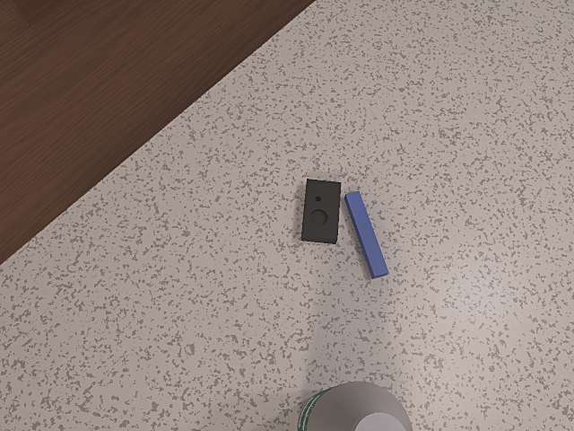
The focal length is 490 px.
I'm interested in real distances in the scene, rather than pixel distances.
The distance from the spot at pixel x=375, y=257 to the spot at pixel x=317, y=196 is 3 inches.
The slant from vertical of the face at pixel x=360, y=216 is 89 degrees.
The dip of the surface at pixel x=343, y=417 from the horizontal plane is 62 degrees.
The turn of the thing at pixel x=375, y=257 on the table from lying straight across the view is 74 degrees.
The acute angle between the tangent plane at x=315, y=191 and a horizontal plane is 1 degree.
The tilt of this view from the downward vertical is 22 degrees.
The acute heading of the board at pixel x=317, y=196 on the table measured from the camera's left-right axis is 84 degrees.
